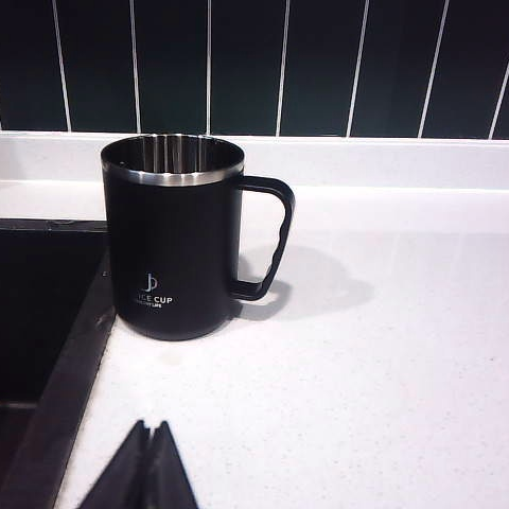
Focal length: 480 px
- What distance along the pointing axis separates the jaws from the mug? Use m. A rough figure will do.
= 0.17
